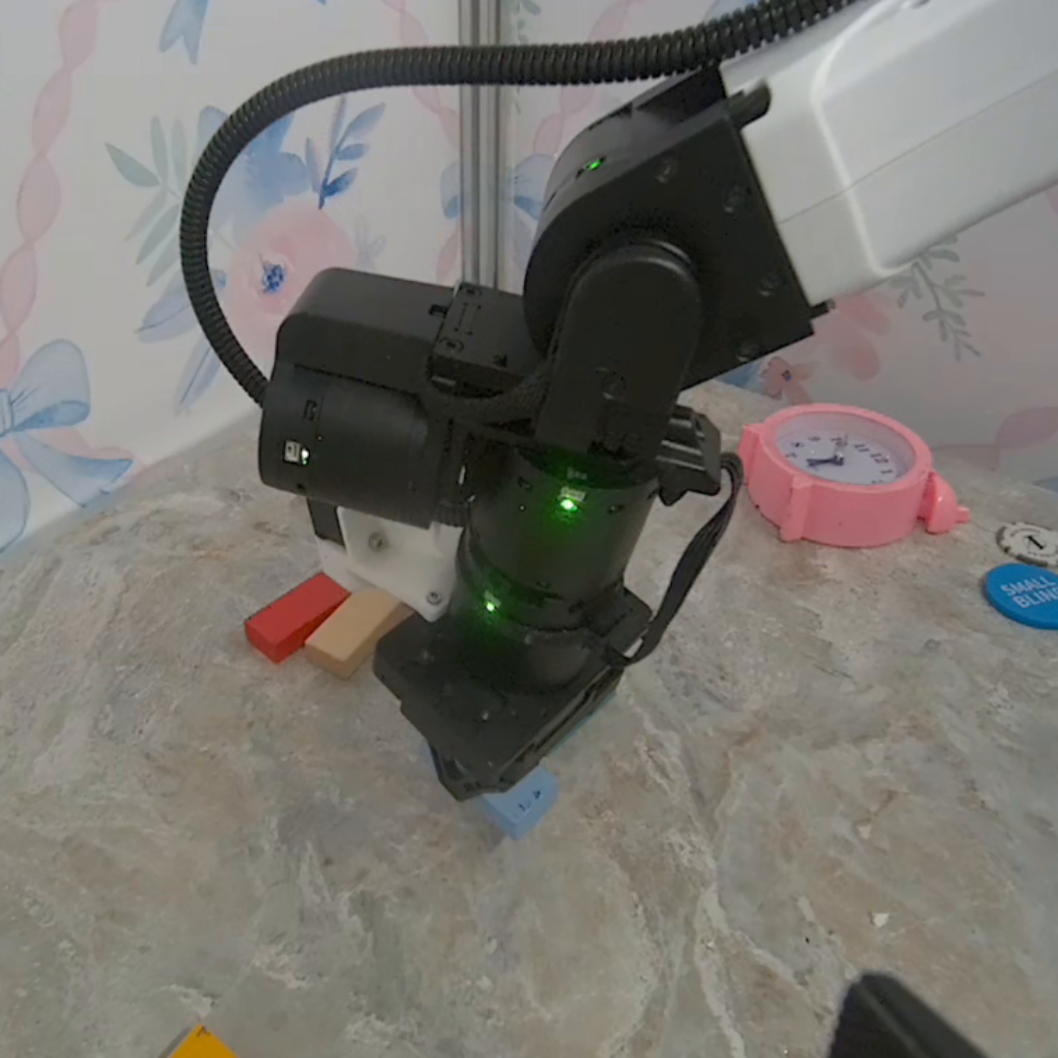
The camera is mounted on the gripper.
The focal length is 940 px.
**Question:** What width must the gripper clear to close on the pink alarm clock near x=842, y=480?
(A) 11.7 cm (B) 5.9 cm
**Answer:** A

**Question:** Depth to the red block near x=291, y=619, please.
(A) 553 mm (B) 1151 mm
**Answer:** A

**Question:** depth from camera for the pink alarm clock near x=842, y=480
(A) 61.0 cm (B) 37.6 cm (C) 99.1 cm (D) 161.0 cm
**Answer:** A

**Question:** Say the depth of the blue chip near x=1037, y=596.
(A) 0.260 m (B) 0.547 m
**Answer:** B

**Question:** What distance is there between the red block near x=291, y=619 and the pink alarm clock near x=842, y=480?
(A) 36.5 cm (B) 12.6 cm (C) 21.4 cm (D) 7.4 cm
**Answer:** A

